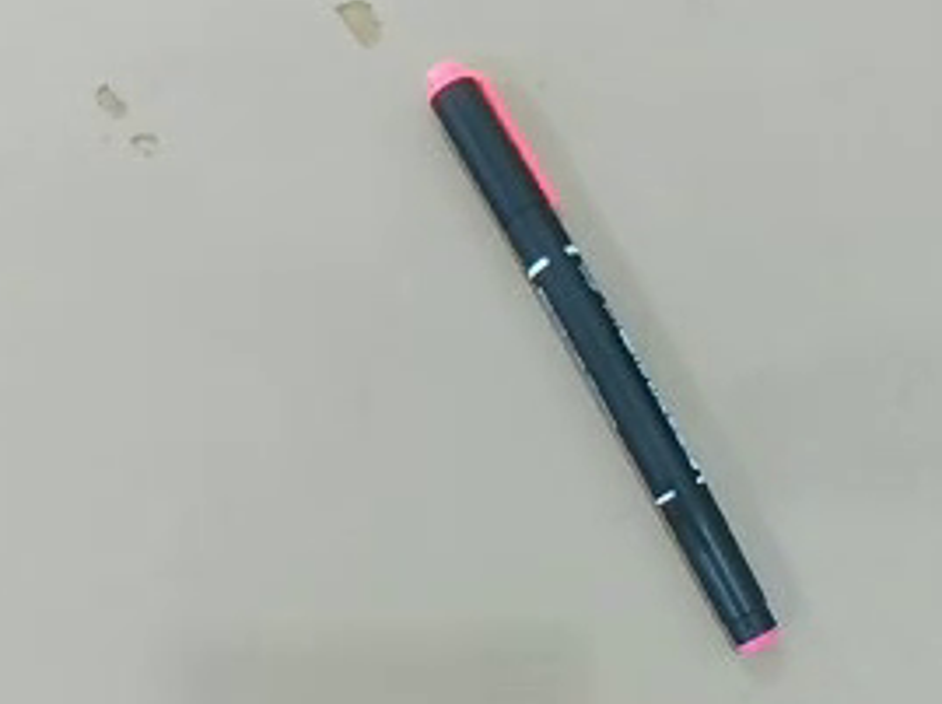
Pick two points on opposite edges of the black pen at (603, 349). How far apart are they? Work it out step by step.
Physical size ≈ 13.6 cm
Endpoints: (444, 65), (767, 643)
Apparent size = √((767 - 444)² + (643 - 65)²) = 662 px
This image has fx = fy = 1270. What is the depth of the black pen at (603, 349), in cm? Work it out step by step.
Depth = focal length × physical size / apparent size = 1270 × 13.6 / 662 = 26.1 cm
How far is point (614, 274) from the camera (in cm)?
25.2
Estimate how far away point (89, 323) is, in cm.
26.8
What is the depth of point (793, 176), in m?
0.249
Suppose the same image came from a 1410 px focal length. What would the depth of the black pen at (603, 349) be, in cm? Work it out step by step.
Depth = focal length × physical size / apparent size = 1410 × 13.6 / 662 = 29.0 cm
